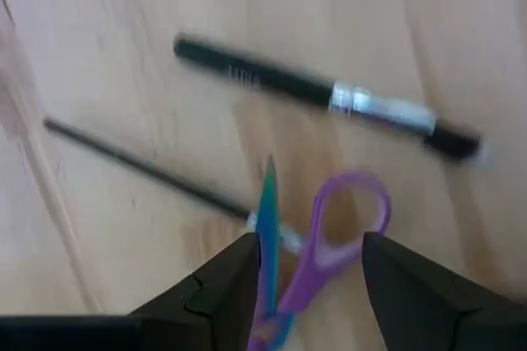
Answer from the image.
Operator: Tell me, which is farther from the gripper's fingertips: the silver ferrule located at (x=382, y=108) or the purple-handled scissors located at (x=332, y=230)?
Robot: the silver ferrule
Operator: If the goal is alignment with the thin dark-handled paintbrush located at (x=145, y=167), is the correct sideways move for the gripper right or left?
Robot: left
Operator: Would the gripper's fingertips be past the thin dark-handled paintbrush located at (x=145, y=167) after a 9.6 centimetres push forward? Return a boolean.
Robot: true
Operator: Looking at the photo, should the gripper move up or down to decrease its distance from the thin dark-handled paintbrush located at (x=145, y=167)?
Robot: up
